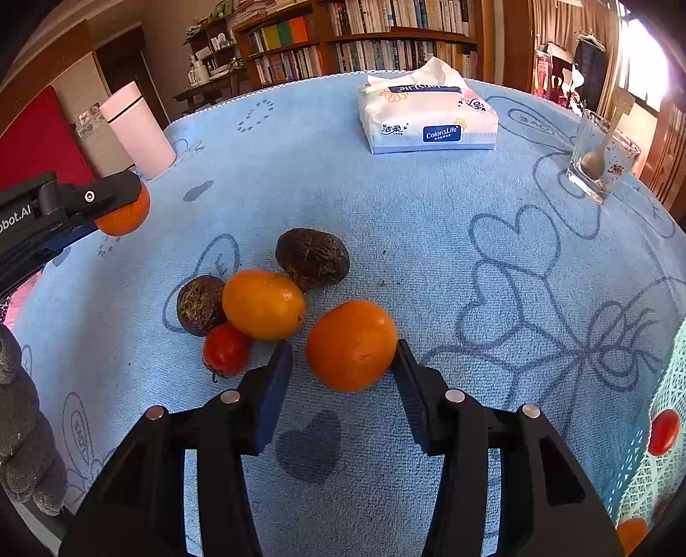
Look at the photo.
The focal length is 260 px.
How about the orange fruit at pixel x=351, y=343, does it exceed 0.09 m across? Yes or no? no
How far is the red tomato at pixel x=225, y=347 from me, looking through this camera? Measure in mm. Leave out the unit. 120
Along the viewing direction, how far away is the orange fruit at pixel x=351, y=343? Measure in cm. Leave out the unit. 10
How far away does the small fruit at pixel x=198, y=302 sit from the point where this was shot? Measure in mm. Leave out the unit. 134
